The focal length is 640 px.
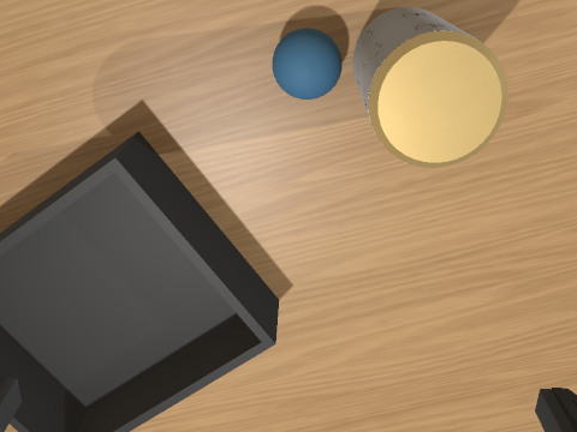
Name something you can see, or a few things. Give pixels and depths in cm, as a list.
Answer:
- can (428, 88): 29.7 cm
- ball (307, 64): 37.3 cm
- bin (102, 301): 48.6 cm

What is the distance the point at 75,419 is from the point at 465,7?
41.7 cm

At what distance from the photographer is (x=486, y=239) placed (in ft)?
1.512

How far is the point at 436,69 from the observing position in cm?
29.4

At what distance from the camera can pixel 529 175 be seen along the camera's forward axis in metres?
0.441

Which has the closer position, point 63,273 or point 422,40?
point 422,40

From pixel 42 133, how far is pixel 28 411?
0.203 meters

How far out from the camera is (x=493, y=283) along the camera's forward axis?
47.5 cm

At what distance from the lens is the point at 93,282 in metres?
0.480

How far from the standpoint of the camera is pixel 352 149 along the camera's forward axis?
43.7cm

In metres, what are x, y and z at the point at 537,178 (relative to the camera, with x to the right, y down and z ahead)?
(0.173, -0.026, 0.441)

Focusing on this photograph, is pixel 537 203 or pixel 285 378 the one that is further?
pixel 285 378

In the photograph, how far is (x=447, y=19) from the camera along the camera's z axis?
0.402 metres

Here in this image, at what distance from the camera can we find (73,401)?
0.521m

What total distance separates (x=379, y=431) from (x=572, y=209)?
0.778ft

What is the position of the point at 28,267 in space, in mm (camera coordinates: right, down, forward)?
(-190, 37, 476)

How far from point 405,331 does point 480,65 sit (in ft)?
0.839

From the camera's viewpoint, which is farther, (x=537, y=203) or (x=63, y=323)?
(x=63, y=323)
